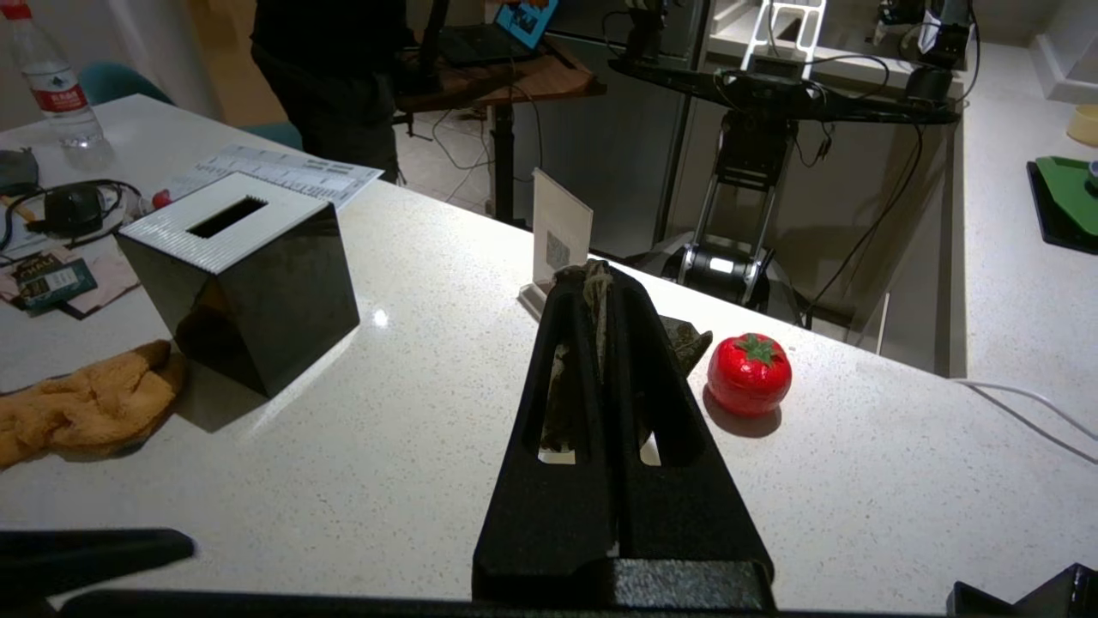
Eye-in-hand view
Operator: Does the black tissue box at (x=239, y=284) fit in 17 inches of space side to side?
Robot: yes
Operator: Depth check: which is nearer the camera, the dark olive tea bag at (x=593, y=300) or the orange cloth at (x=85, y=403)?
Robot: dark olive tea bag
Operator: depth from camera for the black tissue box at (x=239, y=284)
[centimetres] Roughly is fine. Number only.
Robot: 47
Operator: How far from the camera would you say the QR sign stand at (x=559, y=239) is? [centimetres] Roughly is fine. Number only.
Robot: 59
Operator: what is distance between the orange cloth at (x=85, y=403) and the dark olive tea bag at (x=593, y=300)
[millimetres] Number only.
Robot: 567
